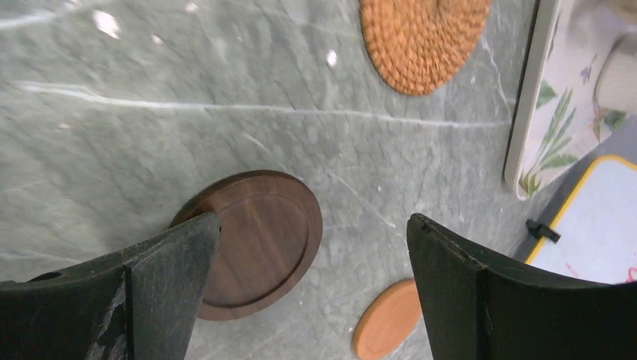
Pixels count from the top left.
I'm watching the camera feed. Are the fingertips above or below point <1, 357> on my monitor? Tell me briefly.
In the frame, the fingertips are above point <1, 357>.
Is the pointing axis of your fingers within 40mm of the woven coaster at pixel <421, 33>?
no
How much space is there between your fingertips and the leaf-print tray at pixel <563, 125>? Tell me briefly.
355mm from the fingertips.
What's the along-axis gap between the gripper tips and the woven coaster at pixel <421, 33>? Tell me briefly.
100mm more.
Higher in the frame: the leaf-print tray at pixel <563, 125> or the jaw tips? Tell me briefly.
The leaf-print tray at pixel <563, 125> is higher in the frame.
